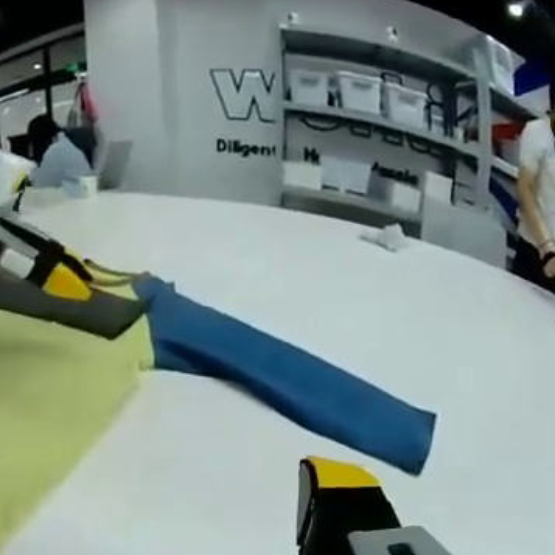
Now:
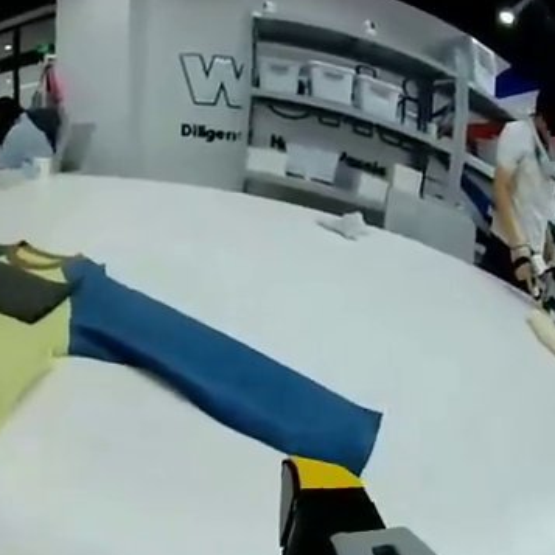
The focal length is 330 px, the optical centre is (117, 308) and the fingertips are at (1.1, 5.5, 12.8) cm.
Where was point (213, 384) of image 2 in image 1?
[292, 392]
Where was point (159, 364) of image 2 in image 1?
[242, 375]
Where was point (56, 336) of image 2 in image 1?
[140, 351]
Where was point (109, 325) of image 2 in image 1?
[190, 340]
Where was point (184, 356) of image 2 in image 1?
[263, 367]
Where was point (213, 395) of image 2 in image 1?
[293, 402]
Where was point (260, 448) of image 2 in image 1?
[337, 449]
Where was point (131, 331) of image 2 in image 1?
[212, 345]
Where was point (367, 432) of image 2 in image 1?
[423, 432]
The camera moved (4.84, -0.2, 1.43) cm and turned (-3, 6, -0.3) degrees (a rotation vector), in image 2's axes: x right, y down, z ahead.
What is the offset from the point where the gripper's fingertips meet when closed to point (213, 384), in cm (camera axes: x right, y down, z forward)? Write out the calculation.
Match in image 1: (292, 392)
Lens distortion: too large to triangulate
Depth by eye ≈ 26.7 cm
Right of the camera ≈ 8.2 cm
Down from the camera ≈ 6.5 cm
Offset = (right, down, depth) − fingertips = (8.2, 6.5, 26.7) − (1.1, 5.5, 12.8) = (7.1, 1.0, 13.9) cm
Between the fingers? no
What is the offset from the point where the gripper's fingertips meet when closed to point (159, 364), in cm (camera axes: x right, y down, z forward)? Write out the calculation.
Match in image 1: (242, 375)
Lens distortion: too large to triangulate
Depth by eye ≈ 28.7 cm
Right of the camera = (x − centre x) × depth / focal length = (159 − 117) × 28.7 / 330 = 3.7 cm
Down from the camera = (y − centre y) × depth / focal length = (364 − 308) × 28.7 / 330 = 4.9 cm
Offset = (right, down, depth) − fingertips = (3.7, 4.9, 28.7) − (1.1, 5.5, 12.8) = (2.6, -0.6, 15.9) cm
Between the fingers? no
